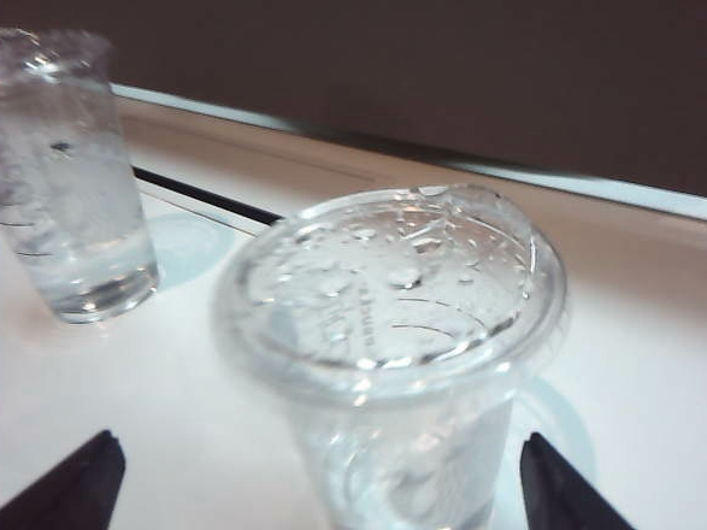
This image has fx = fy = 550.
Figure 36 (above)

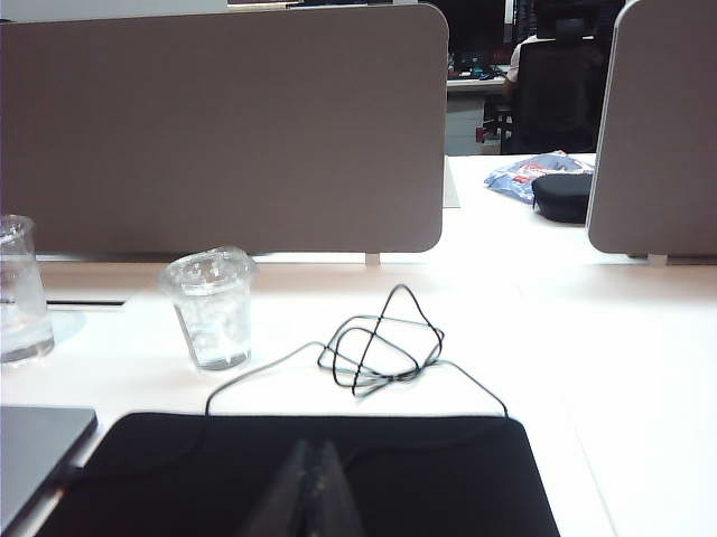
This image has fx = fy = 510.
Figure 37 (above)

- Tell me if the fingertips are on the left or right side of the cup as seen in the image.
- Right
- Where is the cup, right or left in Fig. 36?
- Left
